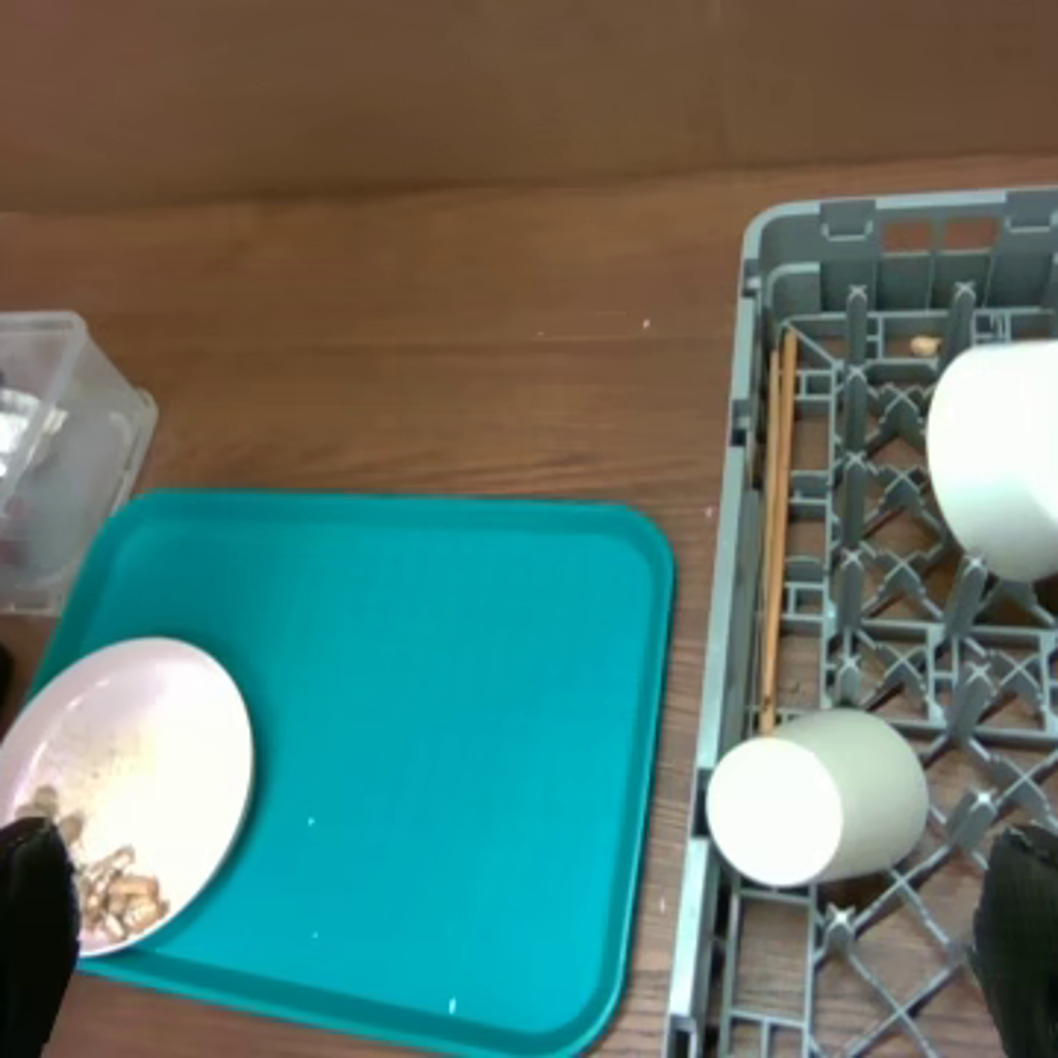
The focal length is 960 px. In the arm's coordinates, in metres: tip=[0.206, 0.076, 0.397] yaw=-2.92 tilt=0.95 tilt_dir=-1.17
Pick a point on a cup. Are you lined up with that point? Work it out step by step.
Cup: at (1044, 451)
Spot straight below the gripper: (740, 1008)
Error right in the image ≈ 0.158 m
Error up in the image ≈ 0.214 m
Image right, in the arm's axes = (cos(yaw), sin(yaw)) = (cos(-2.92), sin(-2.92)) = (-0.976, -0.220)
Image up, in the arm's axes = (-sin(yaw), cos(yaw)) = (0.220, -0.976)
Move = error right × image right + error up × image up = 0.158 × (-0.976, -0.220) + 0.214 × (0.220, -0.976) = (-0.107, -0.244) m
New position = tip + move = (0.206, 0.076) + (-0.107, -0.244) = (0.099, -0.168) m
Distance to move = √((-0.107)² + (-0.244)²) = 0.266 m
Lined up (within 0.02 m)? 0.266 ≥ 0.02, so no
